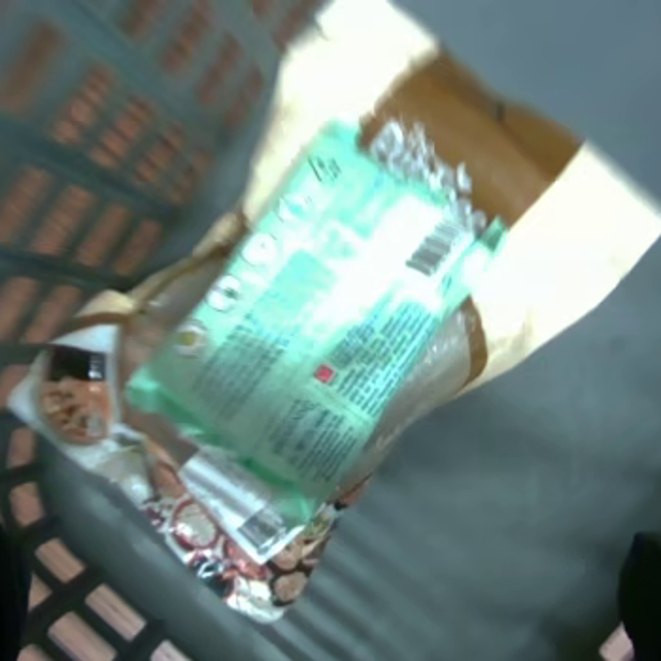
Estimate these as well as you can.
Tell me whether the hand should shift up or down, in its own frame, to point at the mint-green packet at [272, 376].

Down.

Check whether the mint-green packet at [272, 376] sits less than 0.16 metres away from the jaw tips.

Yes.

